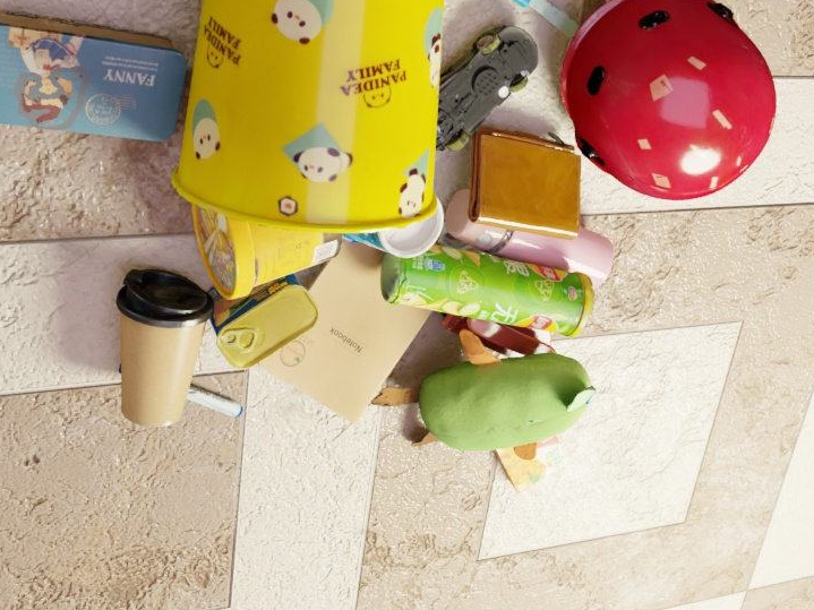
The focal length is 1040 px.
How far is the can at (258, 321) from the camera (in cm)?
103.8
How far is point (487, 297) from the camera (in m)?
1.054
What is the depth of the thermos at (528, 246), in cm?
114.2
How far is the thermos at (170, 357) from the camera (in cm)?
100.8
